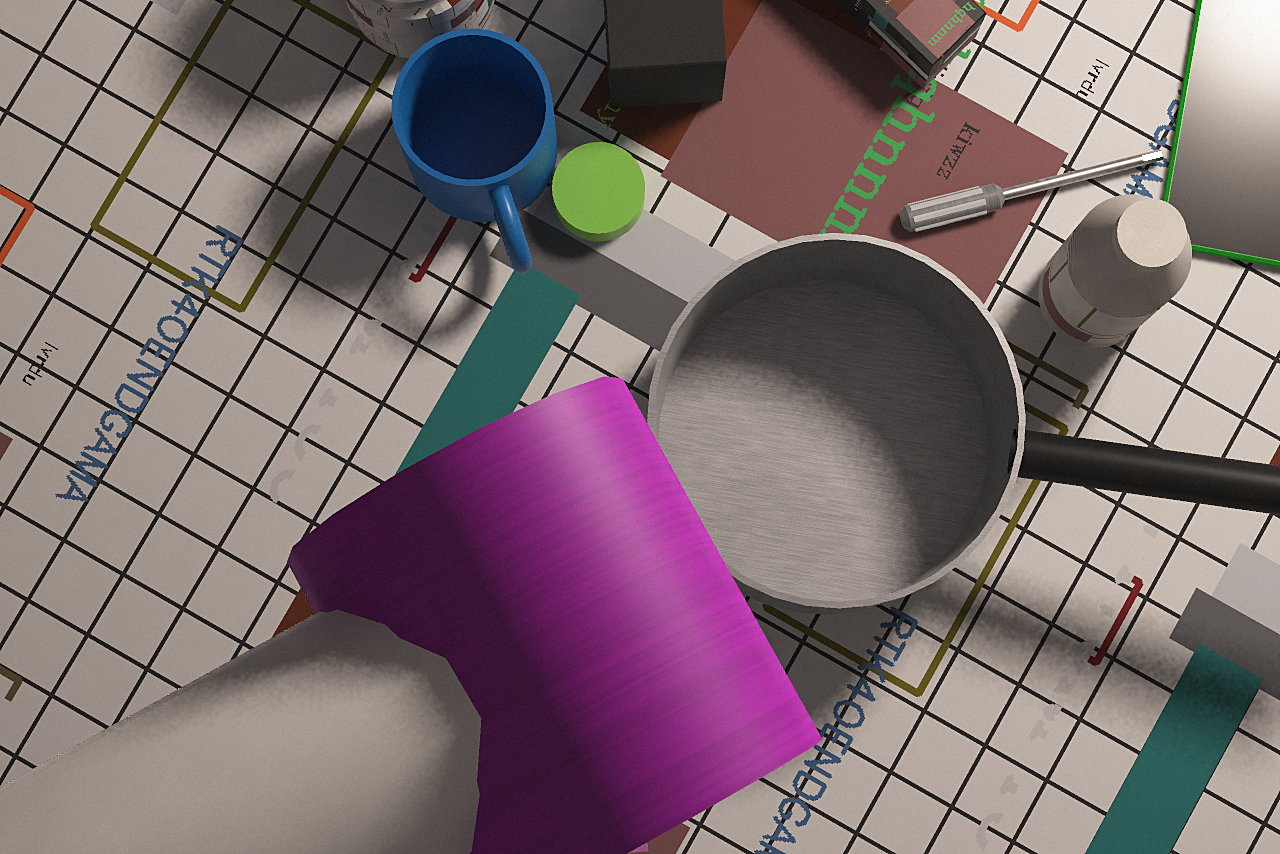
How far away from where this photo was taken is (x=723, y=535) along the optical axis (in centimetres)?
133.3

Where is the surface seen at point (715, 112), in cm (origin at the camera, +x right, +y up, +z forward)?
(3.7, 15.4, 136.2)

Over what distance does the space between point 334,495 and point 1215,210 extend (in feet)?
1.470

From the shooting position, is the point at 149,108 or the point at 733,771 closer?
the point at 733,771

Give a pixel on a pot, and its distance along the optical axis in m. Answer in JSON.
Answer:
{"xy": [871, 425], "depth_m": 1.339}

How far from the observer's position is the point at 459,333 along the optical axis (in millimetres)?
1349

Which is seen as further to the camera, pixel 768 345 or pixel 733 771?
pixel 768 345

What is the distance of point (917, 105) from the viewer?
4.471 ft

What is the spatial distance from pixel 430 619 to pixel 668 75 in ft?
2.132

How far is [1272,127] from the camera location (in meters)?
1.353

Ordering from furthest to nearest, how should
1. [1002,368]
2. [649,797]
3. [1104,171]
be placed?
1. [1104,171]
2. [1002,368]
3. [649,797]

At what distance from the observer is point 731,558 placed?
52.41 inches

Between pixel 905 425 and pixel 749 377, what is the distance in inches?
3.10

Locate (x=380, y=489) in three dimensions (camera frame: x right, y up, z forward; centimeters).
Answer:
(-6.5, -1.6, 69.7)

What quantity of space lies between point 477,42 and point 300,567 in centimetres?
60.9

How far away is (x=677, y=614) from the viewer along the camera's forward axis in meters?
0.699

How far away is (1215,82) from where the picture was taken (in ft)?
4.449

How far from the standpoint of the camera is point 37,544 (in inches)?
52.59

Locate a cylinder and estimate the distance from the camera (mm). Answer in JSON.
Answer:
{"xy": [598, 191], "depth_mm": 1336}
